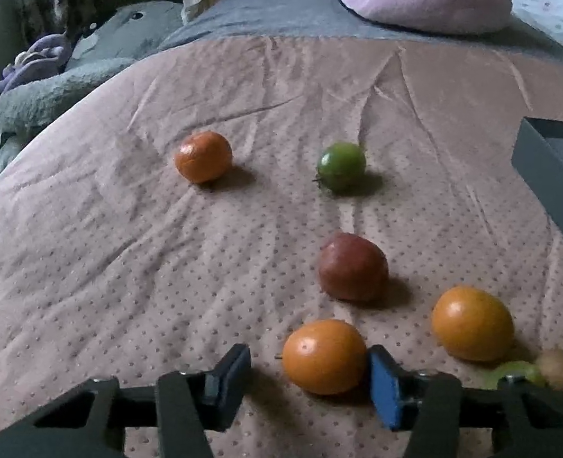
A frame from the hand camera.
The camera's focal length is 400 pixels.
How far is the small green fruit at (x=512, y=373) from where the picture was taken? Measure in metres. (Use "none" if it's out of view.)
0.132 m
How far apart, point to point, are point (x=193, y=334) and the orange at (x=325, y=356)? Measure in metres. (Use "none" if it's out of view.)
0.068 m
